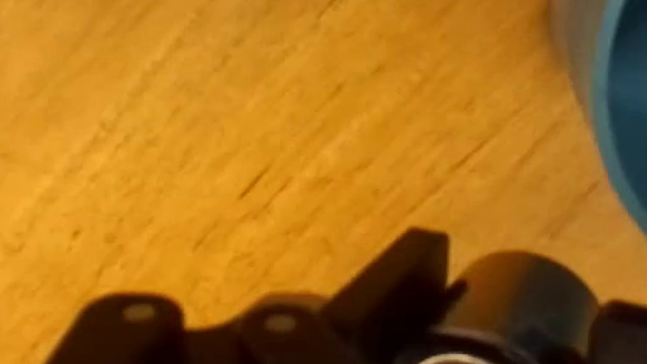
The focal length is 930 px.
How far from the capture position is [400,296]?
0.13 metres

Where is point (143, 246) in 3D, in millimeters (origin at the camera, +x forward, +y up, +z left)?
(235, -16, 46)

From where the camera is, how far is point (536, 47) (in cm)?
21.5

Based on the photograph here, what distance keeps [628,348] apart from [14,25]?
159mm

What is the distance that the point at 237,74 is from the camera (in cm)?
22.0

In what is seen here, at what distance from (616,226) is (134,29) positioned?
0.13m

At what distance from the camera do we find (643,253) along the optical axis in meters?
0.23

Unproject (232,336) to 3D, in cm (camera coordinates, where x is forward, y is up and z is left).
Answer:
(11.8, -2.0, 1.2)

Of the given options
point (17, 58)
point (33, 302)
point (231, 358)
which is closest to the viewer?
point (231, 358)

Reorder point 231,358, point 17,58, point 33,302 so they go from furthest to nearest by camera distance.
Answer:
point 33,302 → point 17,58 → point 231,358

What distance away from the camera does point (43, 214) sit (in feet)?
0.77

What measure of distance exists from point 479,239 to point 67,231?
104 mm

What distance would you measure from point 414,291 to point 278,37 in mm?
99

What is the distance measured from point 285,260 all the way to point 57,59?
74 millimetres

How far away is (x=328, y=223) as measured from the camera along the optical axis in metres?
0.23

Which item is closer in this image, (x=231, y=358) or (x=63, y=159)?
(x=231, y=358)

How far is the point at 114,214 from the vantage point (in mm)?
233

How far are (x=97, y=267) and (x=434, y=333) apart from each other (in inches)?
5.30

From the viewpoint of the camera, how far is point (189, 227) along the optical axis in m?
0.23

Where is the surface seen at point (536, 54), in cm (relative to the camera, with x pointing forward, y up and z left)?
(21.6, 3.0, -5.0)

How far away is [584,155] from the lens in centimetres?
22.3

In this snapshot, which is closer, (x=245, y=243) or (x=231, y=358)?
(x=231, y=358)
